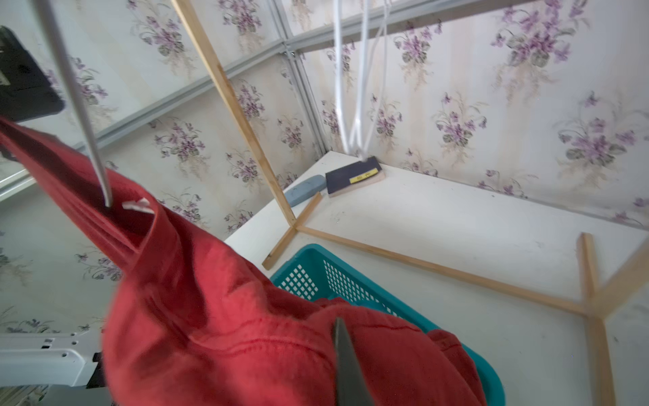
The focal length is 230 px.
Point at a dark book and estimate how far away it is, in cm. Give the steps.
Pixel: (352, 176)
Edge pixels: (327, 185), (380, 167)
Span in the image = √((380 - 327)² + (185 - 167)²) = 56 px
Real span ≈ 18.1 cm
Depth = focal length × real span / span in the image = 230 × 18.1 / 56 = 74.3 cm
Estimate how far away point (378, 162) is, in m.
0.81
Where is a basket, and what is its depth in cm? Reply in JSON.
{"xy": [314, 275], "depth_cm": 47.4}
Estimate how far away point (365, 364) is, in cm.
9.6
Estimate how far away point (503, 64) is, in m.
0.43
